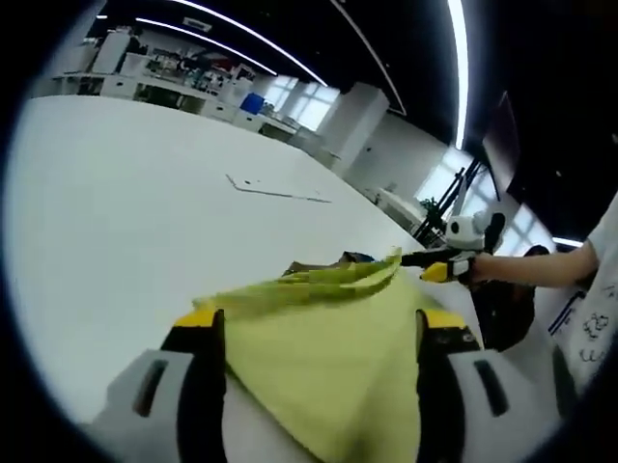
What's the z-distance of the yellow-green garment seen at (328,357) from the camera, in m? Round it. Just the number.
0.14

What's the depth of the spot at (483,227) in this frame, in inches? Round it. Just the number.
12

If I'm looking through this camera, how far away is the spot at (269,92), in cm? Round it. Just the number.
580

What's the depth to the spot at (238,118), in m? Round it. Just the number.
1.96

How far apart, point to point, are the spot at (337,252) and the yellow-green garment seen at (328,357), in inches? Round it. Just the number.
8

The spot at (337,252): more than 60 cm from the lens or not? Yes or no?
no

